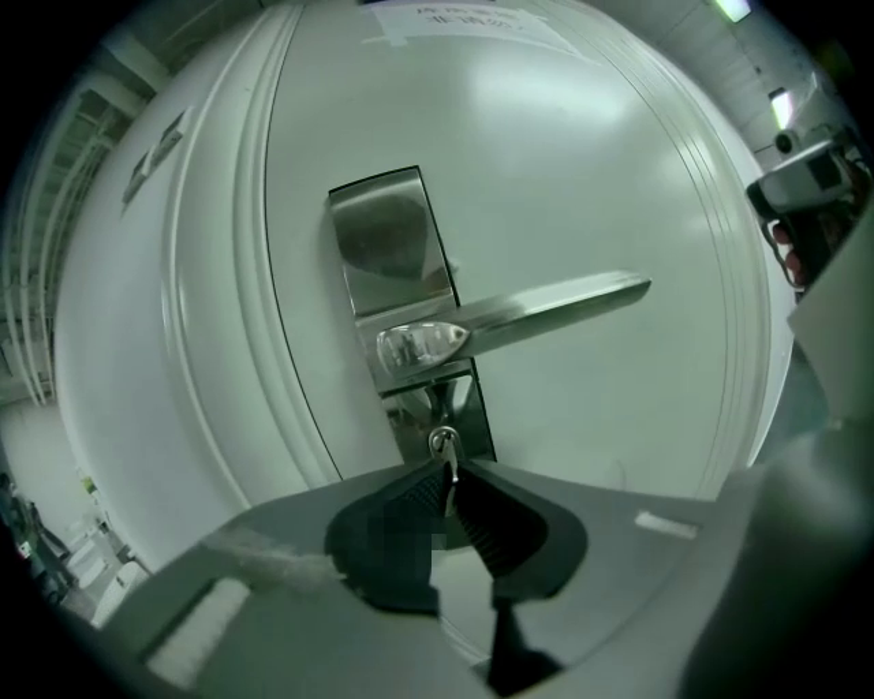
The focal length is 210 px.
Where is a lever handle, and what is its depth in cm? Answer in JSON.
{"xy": [489, 324], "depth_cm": 13.9}
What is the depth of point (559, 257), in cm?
13.6
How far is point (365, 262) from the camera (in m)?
0.127
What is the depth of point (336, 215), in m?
0.123
